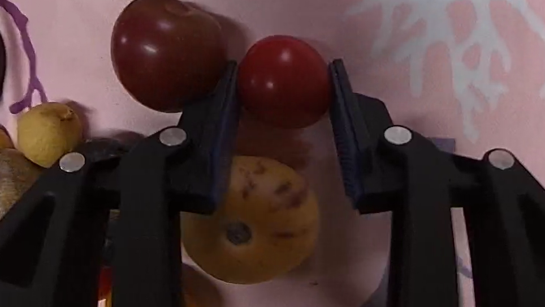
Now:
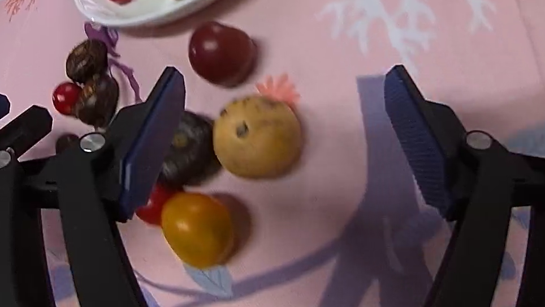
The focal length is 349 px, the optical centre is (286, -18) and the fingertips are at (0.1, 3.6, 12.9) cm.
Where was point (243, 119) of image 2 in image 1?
[243, 220]
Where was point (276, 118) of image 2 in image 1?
[301, 224]
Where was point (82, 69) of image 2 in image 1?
out of view
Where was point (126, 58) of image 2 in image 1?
out of view
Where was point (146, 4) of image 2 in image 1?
out of view
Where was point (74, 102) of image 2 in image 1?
out of view
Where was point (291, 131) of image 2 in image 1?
[315, 240]
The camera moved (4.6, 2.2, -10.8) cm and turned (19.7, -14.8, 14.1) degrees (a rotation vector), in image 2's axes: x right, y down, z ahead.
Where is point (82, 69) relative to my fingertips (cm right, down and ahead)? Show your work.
In image 1: out of view, so can't triangulate
Depth by eye ≈ 24.0 cm
Right of the camera ≈ -16.4 cm
Down from the camera ≈ 7.0 cm
Offset = (right, down, depth) - fingertips = (-16.4, 7.0, 24.0) - (0.1, 3.6, 12.9) = (-16.5, 3.4, 11.1) cm
Between the fingers? no
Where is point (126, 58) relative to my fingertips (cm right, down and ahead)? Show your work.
In image 1: out of view, so can't triangulate
Depth by eye ≈ 25.6 cm
Right of the camera ≈ -12.9 cm
Down from the camera ≈ 6.1 cm
Offset = (right, down, depth) - fingertips = (-12.9, 6.1, 25.6) - (0.1, 3.6, 12.9) = (-13.0, 2.5, 12.7) cm
Between the fingers? no
